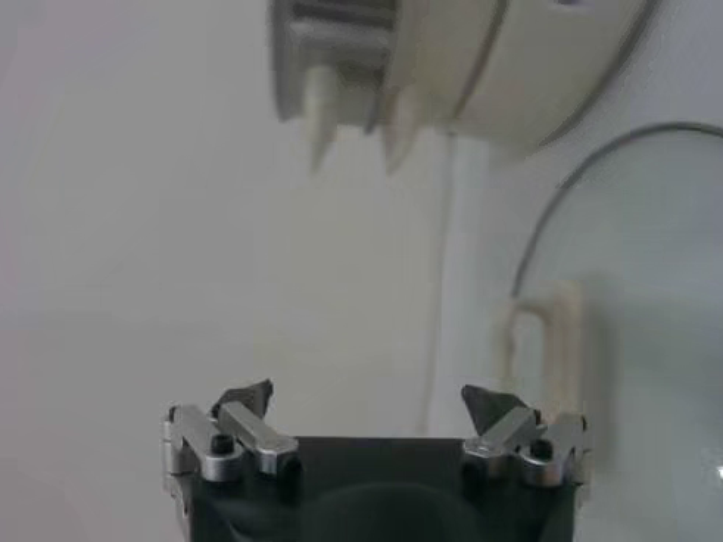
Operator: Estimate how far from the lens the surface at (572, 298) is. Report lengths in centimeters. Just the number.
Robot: 28.2
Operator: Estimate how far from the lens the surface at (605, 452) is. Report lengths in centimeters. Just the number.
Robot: 28.7
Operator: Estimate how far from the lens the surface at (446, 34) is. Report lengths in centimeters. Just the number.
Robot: 30.0
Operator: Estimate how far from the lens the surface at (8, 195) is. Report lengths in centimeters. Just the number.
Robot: 62.3
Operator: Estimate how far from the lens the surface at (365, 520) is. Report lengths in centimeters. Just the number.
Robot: 12.3
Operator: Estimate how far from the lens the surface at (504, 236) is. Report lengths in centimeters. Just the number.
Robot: 46.7
